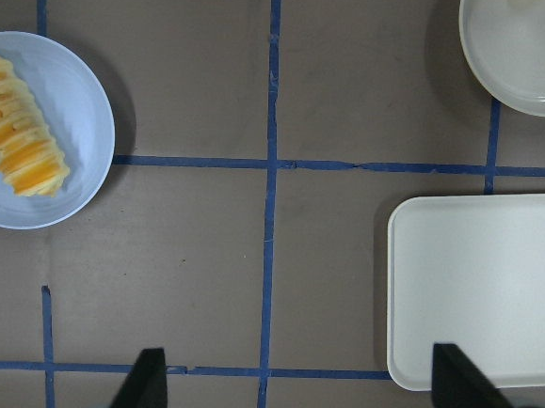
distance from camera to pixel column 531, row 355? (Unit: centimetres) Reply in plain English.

About 51 centimeters from the camera.

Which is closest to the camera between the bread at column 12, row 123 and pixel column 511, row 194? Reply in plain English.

The bread at column 12, row 123 sits closer.

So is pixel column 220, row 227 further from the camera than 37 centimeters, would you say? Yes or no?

Yes.

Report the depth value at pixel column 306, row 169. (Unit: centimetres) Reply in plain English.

Looks like 48 centimeters.

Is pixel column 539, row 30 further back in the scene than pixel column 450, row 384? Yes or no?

Yes.

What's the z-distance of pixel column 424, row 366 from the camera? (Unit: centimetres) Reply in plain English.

50 centimeters or so.

